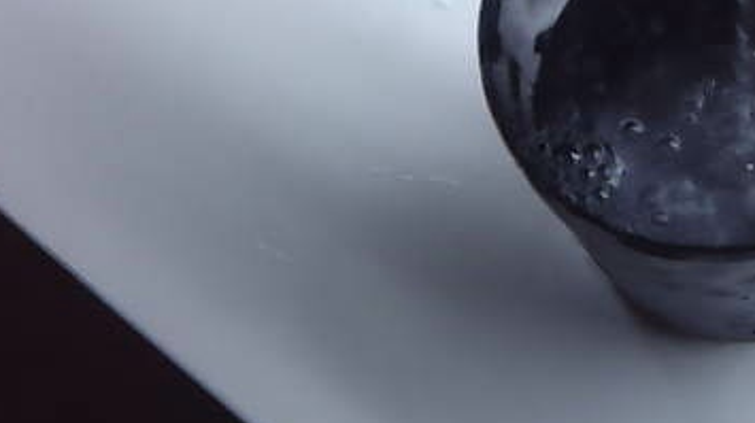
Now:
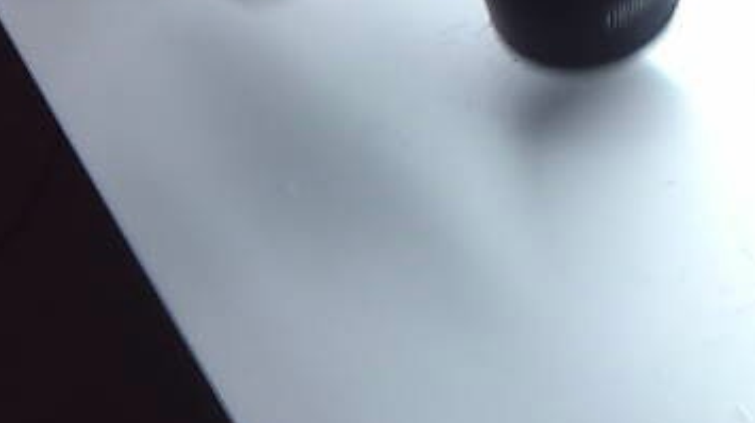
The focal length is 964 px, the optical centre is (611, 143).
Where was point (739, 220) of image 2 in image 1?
out of view
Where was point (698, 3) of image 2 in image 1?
out of view
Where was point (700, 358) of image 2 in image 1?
out of view
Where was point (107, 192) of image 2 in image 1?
out of view
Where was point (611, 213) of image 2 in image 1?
out of view
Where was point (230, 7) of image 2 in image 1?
out of view
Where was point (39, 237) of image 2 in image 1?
out of view
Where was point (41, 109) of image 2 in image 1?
out of view
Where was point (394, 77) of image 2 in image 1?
out of view
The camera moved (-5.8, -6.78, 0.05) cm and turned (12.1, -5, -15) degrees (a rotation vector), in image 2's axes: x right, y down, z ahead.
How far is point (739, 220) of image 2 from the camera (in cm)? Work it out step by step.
In image 1: out of view, so can't triangulate
Depth ≈ 31.1 cm
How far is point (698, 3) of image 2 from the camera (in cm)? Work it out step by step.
In image 1: out of view, so can't triangulate
Depth ≈ 36.4 cm
